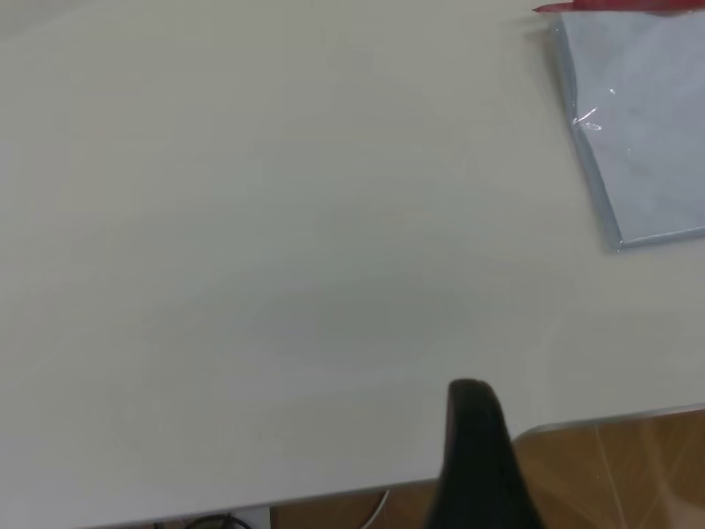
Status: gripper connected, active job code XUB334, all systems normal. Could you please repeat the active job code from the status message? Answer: The active job code is XUB334.
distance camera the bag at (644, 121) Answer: 55.4 centimetres
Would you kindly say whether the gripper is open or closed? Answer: Only one dark finger-like shape is visible at the bottom edge, so I can't tell whether the gripper is open or closed.
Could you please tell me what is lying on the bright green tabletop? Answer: The tabletop is whitish, not green; a silvery-grey plastic packet with a red edge is on it.
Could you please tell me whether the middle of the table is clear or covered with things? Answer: The middle of the table is clear.
